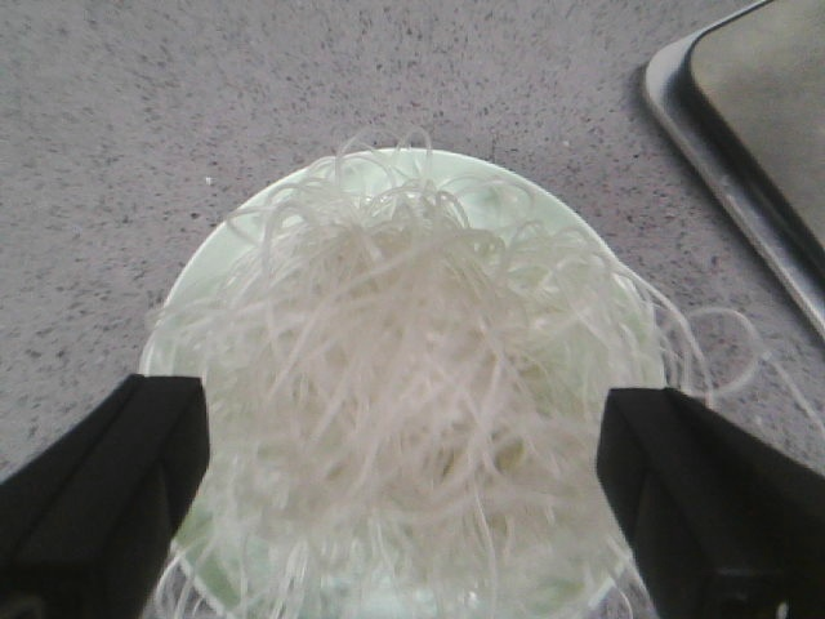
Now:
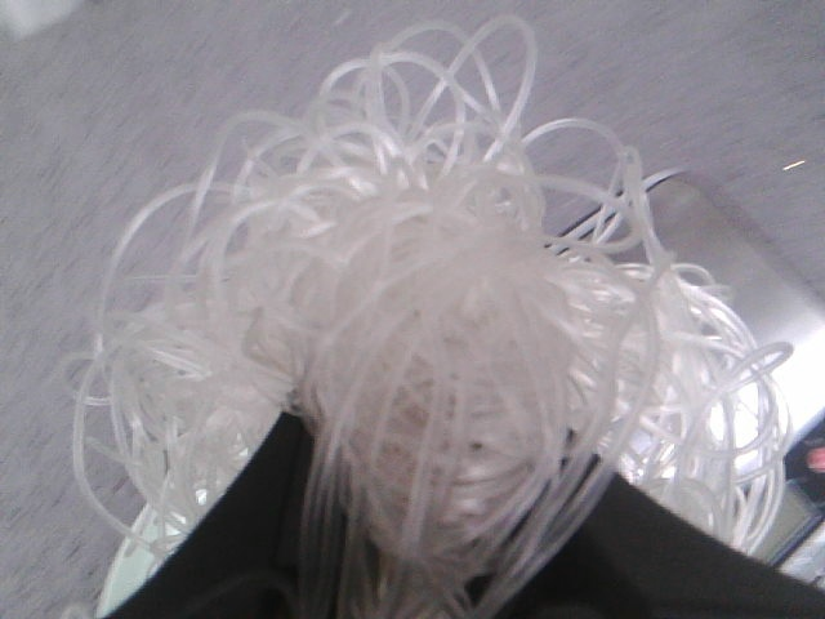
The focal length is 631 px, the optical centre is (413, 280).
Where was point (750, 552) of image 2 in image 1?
out of view
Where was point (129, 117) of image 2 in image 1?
out of view
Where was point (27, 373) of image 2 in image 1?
[128, 57]
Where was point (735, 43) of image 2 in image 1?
out of view
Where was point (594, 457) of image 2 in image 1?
on the gripper
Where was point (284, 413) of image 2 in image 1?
on the gripper
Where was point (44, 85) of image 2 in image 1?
out of view
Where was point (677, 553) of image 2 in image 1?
on the gripper
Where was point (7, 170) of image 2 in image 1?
out of view
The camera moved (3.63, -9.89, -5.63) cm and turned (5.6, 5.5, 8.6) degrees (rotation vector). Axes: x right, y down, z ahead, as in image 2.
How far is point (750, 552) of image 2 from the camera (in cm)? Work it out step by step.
Match in image 1: out of view, so can't triangulate
Depth ≈ 30.7 cm
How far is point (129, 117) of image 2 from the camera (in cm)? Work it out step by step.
Match in image 1: out of view, so can't triangulate
Depth ≈ 40.0 cm
